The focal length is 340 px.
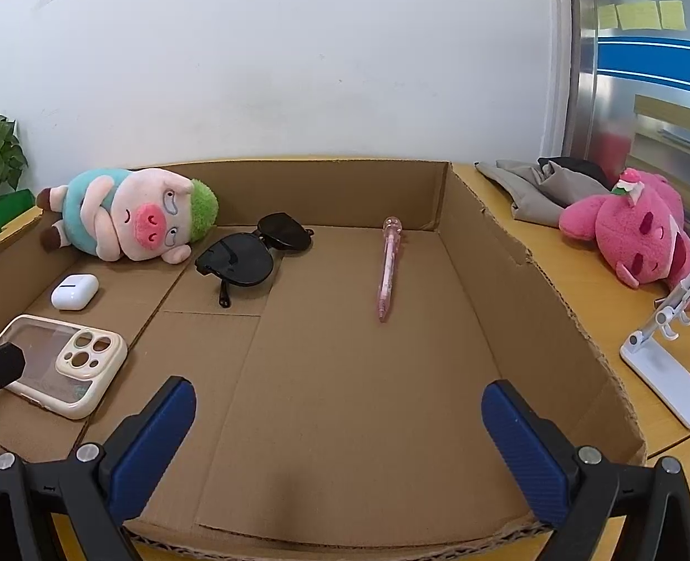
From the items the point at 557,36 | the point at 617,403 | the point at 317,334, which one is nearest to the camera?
the point at 617,403

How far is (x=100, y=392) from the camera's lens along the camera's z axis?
0.541 feet

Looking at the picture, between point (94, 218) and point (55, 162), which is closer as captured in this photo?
point (94, 218)

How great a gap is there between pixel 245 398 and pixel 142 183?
0.757 feet

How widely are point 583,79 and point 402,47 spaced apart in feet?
1.689

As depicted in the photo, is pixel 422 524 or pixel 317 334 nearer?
pixel 422 524

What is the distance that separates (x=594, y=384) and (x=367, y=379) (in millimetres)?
131

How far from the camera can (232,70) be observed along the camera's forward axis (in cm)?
69.2

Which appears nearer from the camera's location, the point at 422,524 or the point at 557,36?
the point at 422,524

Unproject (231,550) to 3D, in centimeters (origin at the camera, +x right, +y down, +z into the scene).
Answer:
(-4.8, 11.6, 10.6)

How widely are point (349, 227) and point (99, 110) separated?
2.913ft

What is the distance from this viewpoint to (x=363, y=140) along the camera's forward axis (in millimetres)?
799

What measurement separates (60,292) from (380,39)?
80.2cm

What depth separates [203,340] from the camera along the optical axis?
22.5cm

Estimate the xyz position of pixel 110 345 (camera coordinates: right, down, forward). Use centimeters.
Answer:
(-16.0, 4.5, 18.9)

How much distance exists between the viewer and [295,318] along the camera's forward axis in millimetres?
252

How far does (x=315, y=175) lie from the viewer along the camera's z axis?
362 millimetres

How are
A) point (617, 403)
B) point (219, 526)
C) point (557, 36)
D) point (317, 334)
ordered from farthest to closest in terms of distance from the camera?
point (557, 36)
point (317, 334)
point (219, 526)
point (617, 403)

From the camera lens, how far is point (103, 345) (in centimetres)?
19.4

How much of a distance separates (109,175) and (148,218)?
0.287 ft

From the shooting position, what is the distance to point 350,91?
73.2 centimetres

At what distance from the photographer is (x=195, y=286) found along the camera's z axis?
0.283 meters

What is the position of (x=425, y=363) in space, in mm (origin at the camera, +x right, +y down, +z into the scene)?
(53, 54, 216)
